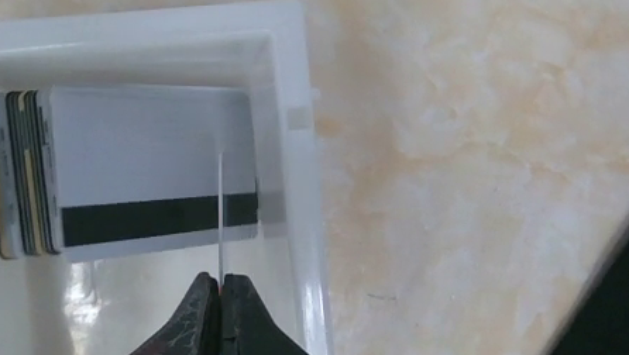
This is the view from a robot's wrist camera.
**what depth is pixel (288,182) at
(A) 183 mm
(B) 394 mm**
(A)

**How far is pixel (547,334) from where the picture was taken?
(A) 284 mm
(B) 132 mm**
(A)

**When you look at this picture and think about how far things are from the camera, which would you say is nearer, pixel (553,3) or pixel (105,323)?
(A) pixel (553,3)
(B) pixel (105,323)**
(B)

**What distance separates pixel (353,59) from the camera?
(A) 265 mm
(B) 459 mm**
(A)

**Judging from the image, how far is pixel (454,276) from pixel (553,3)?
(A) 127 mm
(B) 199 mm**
(A)

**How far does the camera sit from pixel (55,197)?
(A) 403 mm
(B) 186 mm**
(B)

